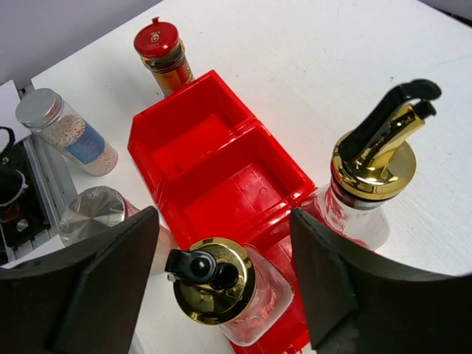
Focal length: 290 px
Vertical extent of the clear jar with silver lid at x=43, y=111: 14.9 centimetres.
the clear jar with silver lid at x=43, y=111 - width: 5.7 centimetres.
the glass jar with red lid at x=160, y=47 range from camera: 39.5 centimetres.
